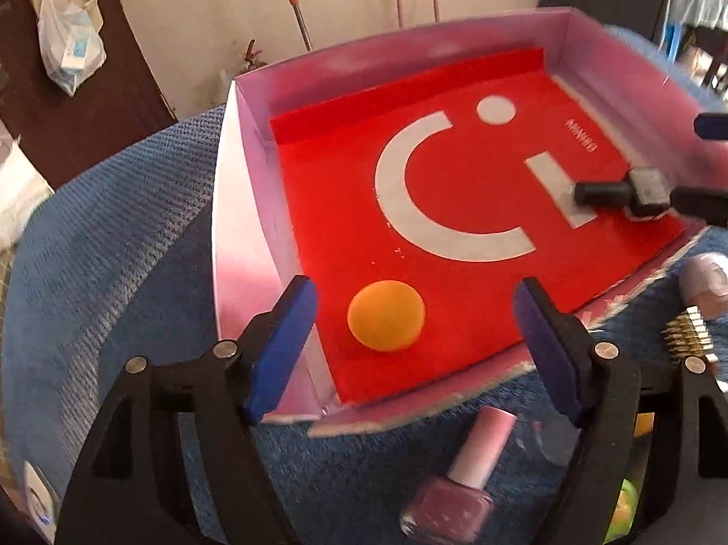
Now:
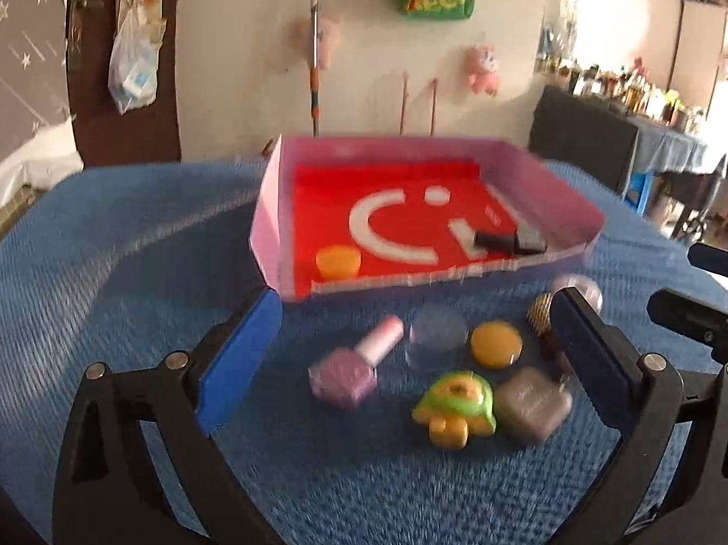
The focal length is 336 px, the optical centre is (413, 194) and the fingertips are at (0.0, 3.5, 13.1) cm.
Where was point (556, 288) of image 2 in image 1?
[696, 281]
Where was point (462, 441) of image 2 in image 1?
out of view
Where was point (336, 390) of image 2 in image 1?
[445, 542]
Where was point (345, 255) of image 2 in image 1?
[394, 301]
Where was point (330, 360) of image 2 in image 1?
[425, 501]
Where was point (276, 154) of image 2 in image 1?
[231, 118]
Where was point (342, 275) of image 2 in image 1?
[401, 348]
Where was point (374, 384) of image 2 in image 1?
[487, 507]
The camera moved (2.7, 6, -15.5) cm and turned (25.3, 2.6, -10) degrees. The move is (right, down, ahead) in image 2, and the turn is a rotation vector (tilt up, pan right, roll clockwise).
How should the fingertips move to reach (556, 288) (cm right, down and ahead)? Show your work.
Same point in image 1: (696, 281)
Lens distortion: too large to triangulate
Depth by eye ≈ 26.7 cm
Right of the camera ≈ 12.5 cm
Down from the camera ≈ 8.2 cm
From the fingertips = (right, down, depth) - fingertips = (12.5, 8.2, 26.7) - (0.0, 3.5, 13.1) = (12.5, 4.7, 13.6) cm
Between the fingers? no
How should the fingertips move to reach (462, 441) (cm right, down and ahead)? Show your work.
Same point in image 1: out of view, so can't triangulate
Depth by eye ≈ 14.2 cm
Right of the camera ≈ 2.6 cm
Down from the camera ≈ 13.2 cm
From the fingertips = (right, down, depth) - fingertips = (2.6, 13.2, 14.2) - (0.0, 3.5, 13.1) = (2.6, 9.7, 1.1) cm
Between the fingers? no
